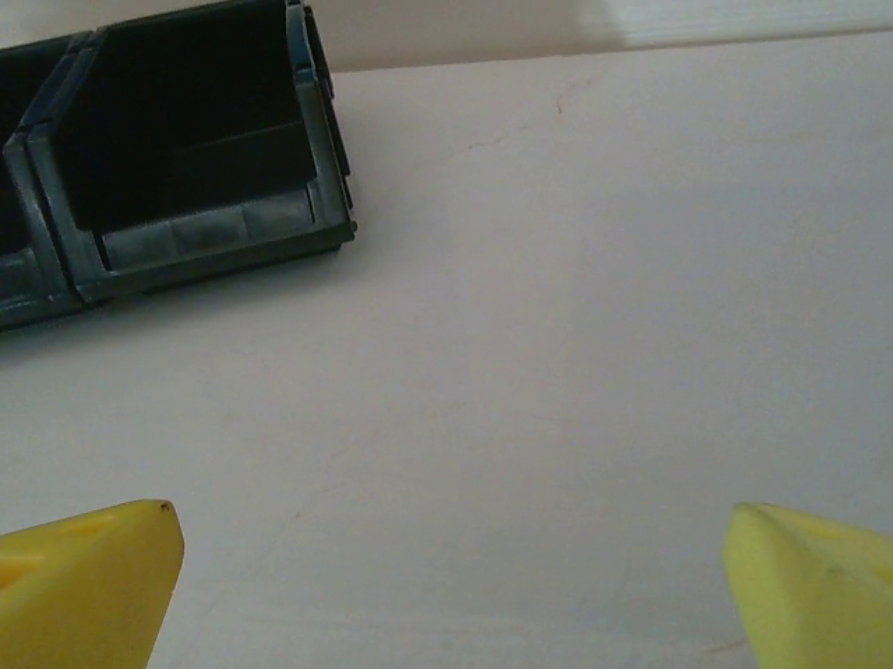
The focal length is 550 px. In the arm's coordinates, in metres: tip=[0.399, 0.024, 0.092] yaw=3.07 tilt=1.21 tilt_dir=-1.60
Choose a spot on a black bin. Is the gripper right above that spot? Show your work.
Black bin: at (187, 152)
Where the gripper would land: (481, 645)
Offset right in the image ≈ -0.181 m
Offset up in the image ≈ 0.287 m
Image right, in the arm's axes = (cos(yaw), sin(yaw)) = (cos(3.07), sin(3.07)) = (-0.997, 0.072)
Image up, in the arm's axes = (-sin(yaw), cos(yaw)) = (-0.072, -0.997)
Move = offset right × image right + offset up × image up = -0.181 × (-0.997, 0.072) + 0.287 × (-0.072, -0.997) = (0.160, -0.299) m
New position = tip + move = (0.399, 0.024) + (0.160, -0.299) = (0.559, -0.275) m
Distance to move = √(0.160² + (-0.299)²) = 0.339 m
Lined up (within 0.02 m)? 0.339 ≥ 0.02, so no
